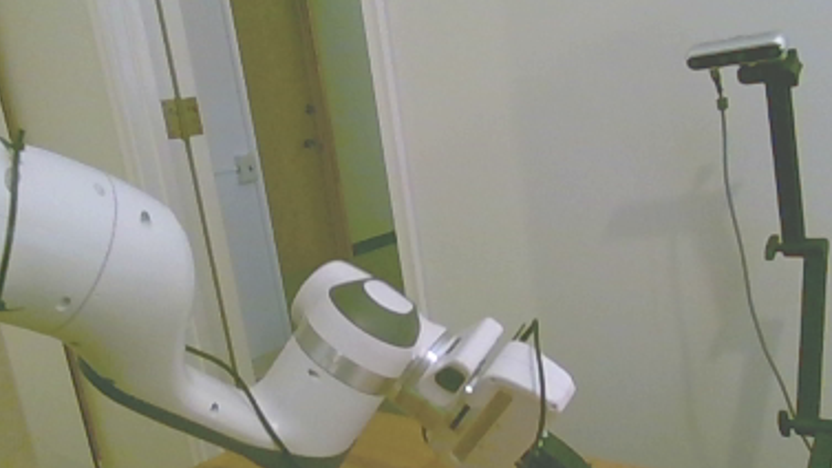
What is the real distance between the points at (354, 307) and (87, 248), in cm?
22.3
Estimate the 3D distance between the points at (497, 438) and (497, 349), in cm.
9.1
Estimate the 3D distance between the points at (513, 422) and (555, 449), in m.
0.052
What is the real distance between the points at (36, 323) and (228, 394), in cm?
18.0
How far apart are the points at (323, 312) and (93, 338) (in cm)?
19.3
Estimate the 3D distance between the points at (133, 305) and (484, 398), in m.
0.329
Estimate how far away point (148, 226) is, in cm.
55.4
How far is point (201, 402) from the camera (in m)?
0.658
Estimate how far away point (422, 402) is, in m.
0.787
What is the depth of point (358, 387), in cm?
70.6
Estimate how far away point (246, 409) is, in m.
0.700
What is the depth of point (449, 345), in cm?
79.2
